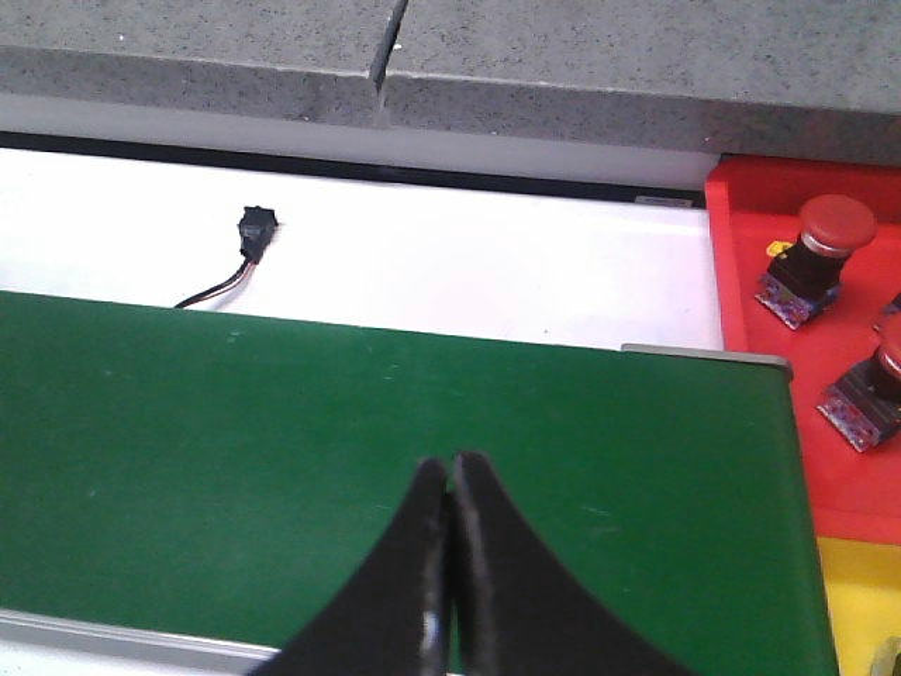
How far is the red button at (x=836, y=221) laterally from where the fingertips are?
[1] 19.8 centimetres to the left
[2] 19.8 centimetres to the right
2
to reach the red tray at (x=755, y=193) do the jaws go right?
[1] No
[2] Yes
2
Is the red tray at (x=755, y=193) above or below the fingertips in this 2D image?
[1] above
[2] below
1
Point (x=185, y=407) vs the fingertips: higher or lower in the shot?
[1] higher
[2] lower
1
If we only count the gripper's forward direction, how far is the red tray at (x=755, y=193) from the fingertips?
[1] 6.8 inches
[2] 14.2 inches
2
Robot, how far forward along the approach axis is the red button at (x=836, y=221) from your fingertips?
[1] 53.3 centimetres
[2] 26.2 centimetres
2
